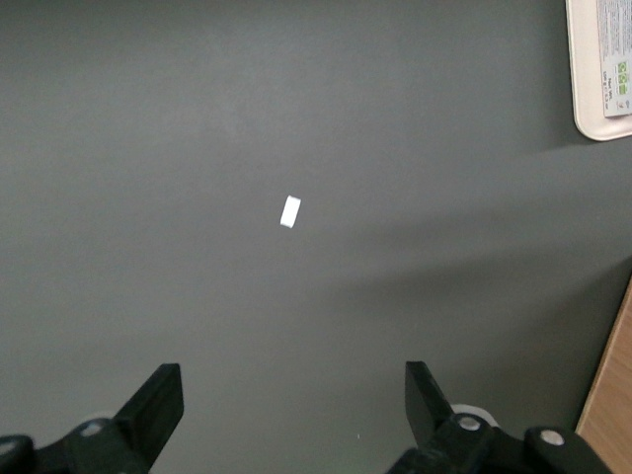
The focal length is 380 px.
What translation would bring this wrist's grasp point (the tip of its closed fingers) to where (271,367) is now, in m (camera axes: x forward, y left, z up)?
(0.391, 0.057, -0.130)

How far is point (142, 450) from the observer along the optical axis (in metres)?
0.116

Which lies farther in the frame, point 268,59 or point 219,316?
point 219,316

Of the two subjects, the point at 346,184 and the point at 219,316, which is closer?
the point at 346,184

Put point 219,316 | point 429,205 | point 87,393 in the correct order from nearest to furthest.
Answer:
point 429,205, point 219,316, point 87,393

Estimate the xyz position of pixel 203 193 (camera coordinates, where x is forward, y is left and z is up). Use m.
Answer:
(0.499, 0.150, 0.064)

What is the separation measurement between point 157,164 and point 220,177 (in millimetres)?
84

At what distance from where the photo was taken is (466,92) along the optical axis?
45.3 centimetres

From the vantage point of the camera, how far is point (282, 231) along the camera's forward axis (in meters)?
0.506

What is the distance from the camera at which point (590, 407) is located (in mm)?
525

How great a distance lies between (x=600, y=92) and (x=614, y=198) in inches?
5.14

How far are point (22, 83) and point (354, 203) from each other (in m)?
0.443

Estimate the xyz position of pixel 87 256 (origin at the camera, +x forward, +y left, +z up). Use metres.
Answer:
(0.529, 0.322, -0.019)

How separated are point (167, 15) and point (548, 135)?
0.478 meters

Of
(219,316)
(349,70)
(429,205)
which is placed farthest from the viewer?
(219,316)

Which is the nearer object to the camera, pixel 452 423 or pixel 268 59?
pixel 452 423

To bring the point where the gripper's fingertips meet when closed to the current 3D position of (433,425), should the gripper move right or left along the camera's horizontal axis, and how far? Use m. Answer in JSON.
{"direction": "right", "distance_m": 0.045}

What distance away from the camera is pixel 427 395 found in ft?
0.391

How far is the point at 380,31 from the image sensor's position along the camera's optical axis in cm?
44.3

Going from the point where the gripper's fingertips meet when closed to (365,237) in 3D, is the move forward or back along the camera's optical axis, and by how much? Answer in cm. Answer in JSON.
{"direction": "forward", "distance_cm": 33.8}

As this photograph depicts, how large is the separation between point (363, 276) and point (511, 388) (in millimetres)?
270

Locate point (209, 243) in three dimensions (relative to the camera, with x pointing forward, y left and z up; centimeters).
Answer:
(51.5, 14.7, -0.2)

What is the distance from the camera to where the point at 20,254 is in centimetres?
53.3

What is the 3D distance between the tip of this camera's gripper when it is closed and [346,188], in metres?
0.349

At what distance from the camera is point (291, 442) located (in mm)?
583

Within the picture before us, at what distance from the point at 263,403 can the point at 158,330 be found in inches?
7.38

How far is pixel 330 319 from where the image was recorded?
532 millimetres
